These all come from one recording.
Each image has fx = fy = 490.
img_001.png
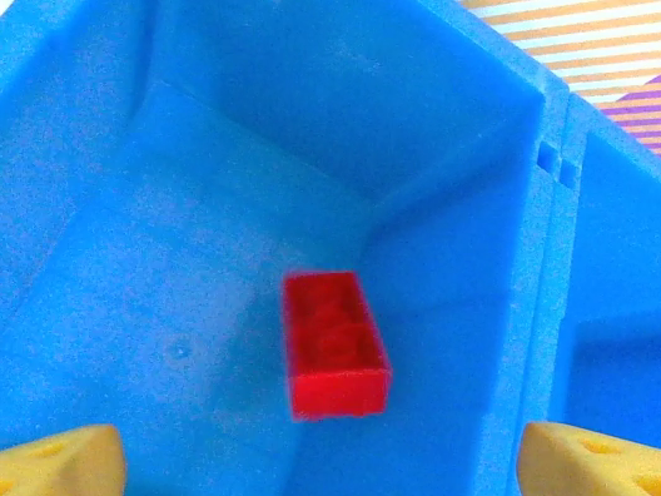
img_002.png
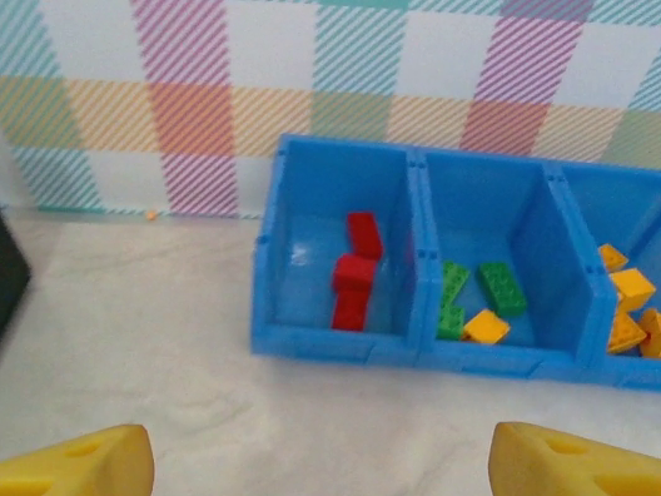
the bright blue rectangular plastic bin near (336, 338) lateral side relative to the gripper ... Right
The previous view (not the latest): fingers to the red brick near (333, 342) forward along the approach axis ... 6.7 centimeters
